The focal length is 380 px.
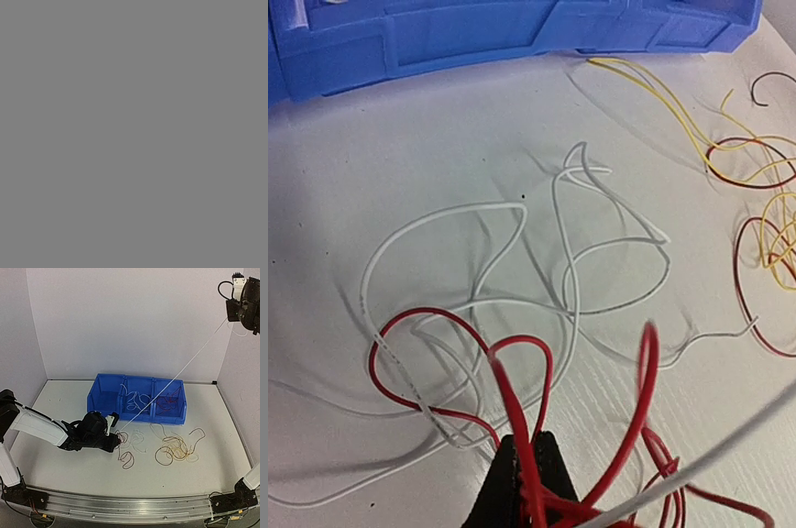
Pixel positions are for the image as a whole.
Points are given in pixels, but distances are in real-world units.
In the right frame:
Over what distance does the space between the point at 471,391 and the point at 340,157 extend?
0.11 metres

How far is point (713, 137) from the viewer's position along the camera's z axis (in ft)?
0.75

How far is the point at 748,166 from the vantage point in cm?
23.3

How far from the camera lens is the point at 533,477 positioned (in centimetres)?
7.2

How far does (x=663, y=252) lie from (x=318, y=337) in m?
0.16

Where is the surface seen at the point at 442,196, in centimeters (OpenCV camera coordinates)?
(-3.7, -2.8, 14.9)

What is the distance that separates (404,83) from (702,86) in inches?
8.52

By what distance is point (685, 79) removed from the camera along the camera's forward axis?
240mm

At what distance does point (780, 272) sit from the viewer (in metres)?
0.21

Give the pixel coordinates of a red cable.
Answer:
(648,365)

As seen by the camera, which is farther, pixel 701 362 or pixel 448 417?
pixel 701 362

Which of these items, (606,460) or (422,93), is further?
(422,93)

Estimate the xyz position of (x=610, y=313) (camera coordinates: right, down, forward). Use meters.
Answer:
(0.034, 0.022, 0.159)

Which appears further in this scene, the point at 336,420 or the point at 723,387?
the point at 723,387

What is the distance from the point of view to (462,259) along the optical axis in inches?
5.69

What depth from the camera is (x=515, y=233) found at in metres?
0.15

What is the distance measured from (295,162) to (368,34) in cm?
6.2

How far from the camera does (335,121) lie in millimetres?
142
